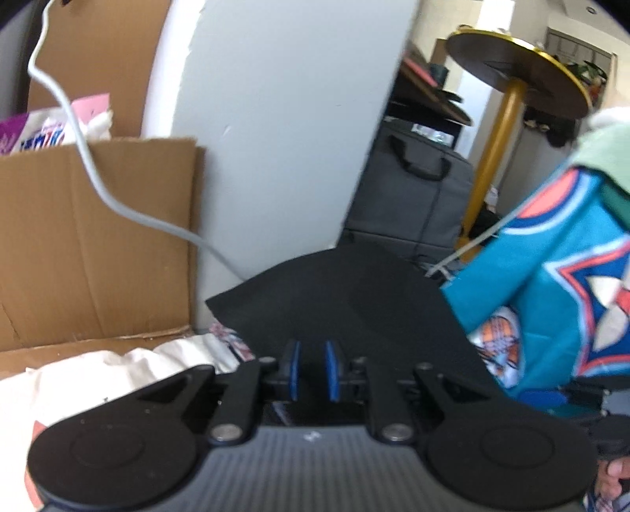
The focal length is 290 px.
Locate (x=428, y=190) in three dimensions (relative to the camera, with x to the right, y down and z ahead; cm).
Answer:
(25.4, -18.5, 58.5)

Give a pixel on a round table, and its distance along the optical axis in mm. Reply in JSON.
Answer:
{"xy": [508, 106], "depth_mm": 644}

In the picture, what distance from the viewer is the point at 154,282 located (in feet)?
0.86

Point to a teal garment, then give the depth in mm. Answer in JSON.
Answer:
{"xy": [551, 299], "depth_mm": 232}

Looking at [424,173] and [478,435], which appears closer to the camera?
[478,435]

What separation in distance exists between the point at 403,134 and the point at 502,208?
186.9 centimetres

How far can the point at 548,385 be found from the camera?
0.24 metres

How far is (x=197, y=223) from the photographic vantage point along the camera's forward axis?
255mm

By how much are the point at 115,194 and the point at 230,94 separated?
0.422 feet

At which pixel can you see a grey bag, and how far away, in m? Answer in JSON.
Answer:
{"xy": [410, 197], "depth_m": 0.586}

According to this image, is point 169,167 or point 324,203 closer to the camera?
point 169,167

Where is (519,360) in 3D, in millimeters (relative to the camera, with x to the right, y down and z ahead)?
(255, 105, 282)

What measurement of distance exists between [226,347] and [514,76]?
1064 mm

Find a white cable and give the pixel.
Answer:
(99, 185)

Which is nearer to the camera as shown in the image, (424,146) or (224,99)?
(224,99)

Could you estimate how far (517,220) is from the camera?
0.824 feet

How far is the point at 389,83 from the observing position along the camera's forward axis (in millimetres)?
282

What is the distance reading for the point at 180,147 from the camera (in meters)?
0.20

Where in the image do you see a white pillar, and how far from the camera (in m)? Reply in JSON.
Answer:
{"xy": [276, 118], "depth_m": 0.245}

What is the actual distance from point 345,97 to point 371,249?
7.06 inches

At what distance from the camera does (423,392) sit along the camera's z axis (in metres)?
0.08

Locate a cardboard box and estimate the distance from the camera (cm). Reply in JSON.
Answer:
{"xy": [91, 236], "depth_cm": 20.1}

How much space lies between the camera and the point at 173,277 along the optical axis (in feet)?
0.89
